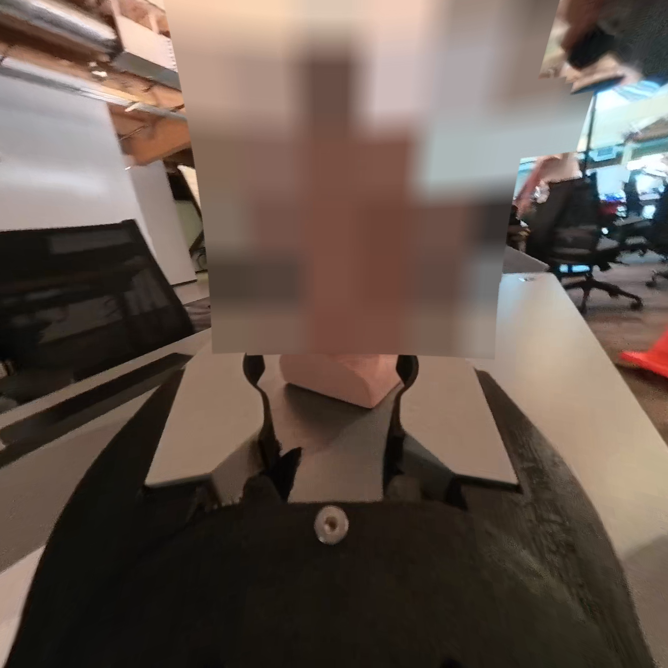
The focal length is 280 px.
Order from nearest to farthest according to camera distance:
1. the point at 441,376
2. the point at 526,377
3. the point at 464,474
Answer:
1. the point at 464,474
2. the point at 441,376
3. the point at 526,377

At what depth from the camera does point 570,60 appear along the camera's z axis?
201 millimetres

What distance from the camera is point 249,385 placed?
84 millimetres

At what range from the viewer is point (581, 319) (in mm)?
468

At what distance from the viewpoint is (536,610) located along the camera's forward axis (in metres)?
0.041

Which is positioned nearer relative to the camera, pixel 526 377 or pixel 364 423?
pixel 364 423

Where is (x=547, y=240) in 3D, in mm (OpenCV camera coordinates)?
(1422, -619, 1865)

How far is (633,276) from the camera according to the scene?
10.012 ft

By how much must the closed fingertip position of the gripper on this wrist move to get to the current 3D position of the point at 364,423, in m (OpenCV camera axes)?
(0.031, 0.109, 0.139)

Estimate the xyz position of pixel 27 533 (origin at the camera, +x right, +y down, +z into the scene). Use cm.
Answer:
(-24.4, 15.9, 22.3)

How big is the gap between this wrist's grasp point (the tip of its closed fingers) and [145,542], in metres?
0.119

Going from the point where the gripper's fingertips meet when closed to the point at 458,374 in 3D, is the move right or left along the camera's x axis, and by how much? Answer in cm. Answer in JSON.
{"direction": "right", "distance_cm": 4.0}

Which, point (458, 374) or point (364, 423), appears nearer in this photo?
point (458, 374)

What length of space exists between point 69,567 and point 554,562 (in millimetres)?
84

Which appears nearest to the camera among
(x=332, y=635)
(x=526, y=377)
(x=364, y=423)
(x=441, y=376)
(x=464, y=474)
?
(x=332, y=635)

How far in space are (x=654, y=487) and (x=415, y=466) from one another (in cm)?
24.4

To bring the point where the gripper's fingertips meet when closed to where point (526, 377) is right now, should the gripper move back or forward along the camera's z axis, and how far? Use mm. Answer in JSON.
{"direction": "forward", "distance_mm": 179}

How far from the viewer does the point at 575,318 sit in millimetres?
475

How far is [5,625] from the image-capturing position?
0.166 m

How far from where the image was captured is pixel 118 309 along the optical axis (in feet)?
2.868

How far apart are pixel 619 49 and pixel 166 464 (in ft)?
1.161

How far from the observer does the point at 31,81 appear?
3098 millimetres

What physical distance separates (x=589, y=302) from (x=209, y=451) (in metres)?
3.346

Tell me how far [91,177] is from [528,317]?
519.7cm

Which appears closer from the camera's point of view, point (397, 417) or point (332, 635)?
point (332, 635)

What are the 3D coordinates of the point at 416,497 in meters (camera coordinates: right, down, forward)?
(0.017, 0.034, 0.058)
